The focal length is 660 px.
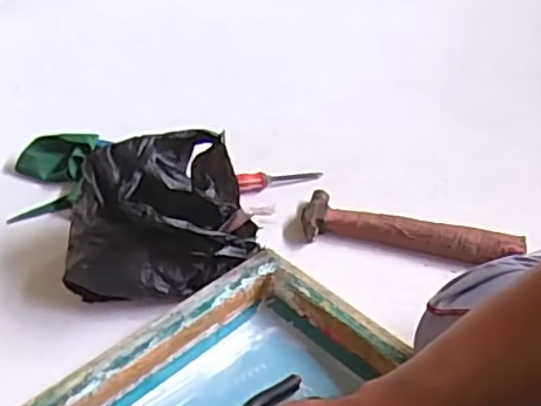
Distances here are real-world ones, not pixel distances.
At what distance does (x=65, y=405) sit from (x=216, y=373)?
14.1cm

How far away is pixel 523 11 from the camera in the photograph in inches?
49.69

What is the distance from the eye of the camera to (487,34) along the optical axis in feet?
3.828

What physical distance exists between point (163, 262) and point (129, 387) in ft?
0.416

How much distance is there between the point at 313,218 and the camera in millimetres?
774

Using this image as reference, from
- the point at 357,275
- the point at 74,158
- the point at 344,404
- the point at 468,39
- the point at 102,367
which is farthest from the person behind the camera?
the point at 468,39

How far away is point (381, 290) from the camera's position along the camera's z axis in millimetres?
735

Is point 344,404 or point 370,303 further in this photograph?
point 370,303

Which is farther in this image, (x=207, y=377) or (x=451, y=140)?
(x=451, y=140)

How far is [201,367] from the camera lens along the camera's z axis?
63.9cm

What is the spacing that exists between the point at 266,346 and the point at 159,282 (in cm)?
12.8

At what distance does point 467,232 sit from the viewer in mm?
753

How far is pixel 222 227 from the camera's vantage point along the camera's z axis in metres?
0.730

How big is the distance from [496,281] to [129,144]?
15.25 inches

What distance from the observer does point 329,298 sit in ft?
2.186

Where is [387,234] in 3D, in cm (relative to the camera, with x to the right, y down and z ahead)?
(13.7, 3.6, 76.8)

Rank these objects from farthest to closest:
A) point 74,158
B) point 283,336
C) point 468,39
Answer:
point 468,39
point 74,158
point 283,336

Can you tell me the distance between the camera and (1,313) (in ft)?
2.235

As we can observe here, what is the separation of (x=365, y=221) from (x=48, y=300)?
1.174 feet

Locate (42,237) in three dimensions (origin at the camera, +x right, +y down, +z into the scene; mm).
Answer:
(-259, 39, 766)

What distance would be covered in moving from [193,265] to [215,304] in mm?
50

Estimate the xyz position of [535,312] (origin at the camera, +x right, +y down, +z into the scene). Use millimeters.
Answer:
(163, 67, 400)
